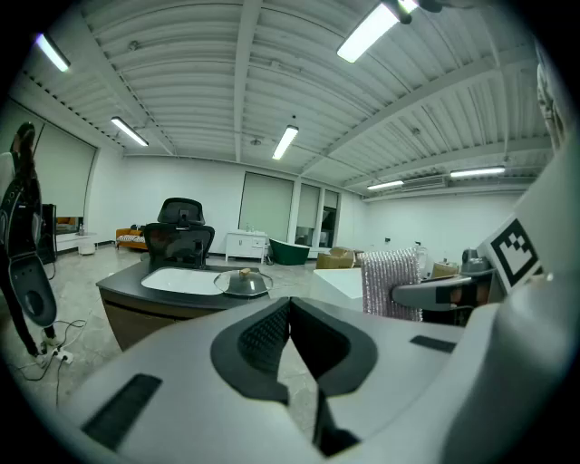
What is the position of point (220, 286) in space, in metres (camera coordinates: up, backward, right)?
(-0.261, -0.580, -0.322)

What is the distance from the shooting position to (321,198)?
15.436ft

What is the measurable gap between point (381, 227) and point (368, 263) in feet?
18.469

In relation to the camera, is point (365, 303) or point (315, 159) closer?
point (365, 303)

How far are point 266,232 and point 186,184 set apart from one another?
273.2cm

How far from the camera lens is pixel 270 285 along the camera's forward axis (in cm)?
67.8

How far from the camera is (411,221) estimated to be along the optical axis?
140.34 inches

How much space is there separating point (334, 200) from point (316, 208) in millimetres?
861

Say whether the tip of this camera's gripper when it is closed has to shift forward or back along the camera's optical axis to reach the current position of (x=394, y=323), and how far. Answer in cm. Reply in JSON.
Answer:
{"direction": "back", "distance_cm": 5.7}

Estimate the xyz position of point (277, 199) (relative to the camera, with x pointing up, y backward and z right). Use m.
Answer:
(1.015, -4.277, -0.359)

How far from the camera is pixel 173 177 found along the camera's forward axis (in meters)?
2.959

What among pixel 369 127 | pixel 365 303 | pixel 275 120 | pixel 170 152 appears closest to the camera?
pixel 365 303

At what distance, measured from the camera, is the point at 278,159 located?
365.4 centimetres

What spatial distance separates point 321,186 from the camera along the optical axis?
184.98 inches

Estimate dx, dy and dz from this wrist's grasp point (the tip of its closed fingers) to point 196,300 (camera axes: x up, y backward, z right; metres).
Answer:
(-0.217, -0.332, -0.372)

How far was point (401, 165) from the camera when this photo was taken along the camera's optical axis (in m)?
2.664

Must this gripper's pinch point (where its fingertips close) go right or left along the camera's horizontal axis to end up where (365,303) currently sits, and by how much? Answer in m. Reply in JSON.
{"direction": "right", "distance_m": 0.102}

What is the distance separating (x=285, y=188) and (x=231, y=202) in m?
1.772

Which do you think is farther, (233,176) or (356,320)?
(233,176)

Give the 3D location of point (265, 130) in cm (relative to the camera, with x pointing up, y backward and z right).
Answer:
(200.2, -230.5, -47.0)

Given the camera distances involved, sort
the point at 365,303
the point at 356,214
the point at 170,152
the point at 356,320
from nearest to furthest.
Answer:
1. the point at 356,320
2. the point at 365,303
3. the point at 170,152
4. the point at 356,214

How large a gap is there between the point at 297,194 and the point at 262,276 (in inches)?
156.09

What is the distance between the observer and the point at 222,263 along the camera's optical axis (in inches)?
122.04

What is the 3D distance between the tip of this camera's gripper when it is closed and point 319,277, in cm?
151.0

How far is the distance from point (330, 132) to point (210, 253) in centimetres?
409.2

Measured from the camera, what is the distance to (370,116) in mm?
1575
